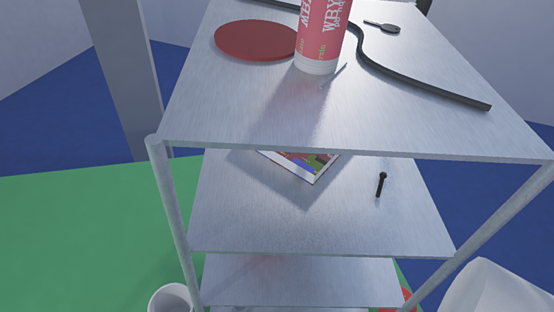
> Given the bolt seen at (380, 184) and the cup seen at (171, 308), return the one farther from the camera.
The cup
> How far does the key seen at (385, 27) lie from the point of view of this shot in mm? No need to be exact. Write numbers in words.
Four hundred one millimetres
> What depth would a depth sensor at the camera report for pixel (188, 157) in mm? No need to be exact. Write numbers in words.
Eight hundred seventy-four millimetres
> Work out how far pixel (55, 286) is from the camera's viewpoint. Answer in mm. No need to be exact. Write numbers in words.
Five hundred ninety-seven millimetres
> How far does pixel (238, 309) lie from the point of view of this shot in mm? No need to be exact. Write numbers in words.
Five hundred eighty-nine millimetres
